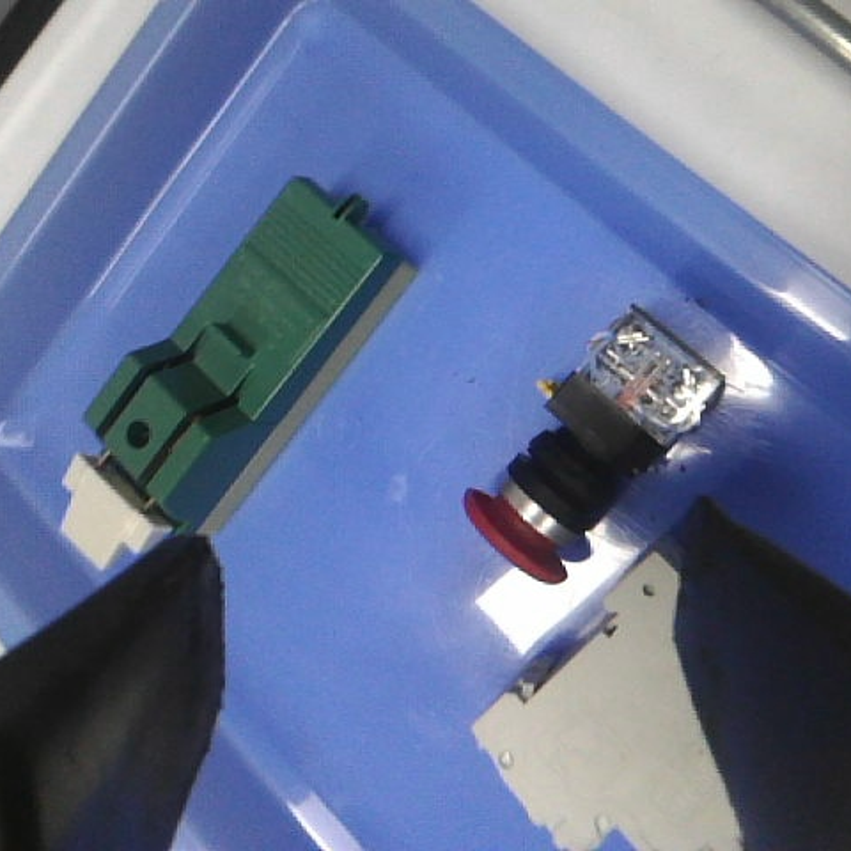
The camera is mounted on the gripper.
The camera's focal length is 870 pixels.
Looking at this image, is the green block located at (195, 412) too wide for a gripper whose fingers open to 10 cm? (yes/no)
=> No
To get to the green block located at (195, 412), does the blue tray located at (539, 217) need to travel up or down in the frame?
=> Down
Compared with the green block located at (195, 412), is the blue tray located at (539, 217) further right or left in the photo?
=> Right
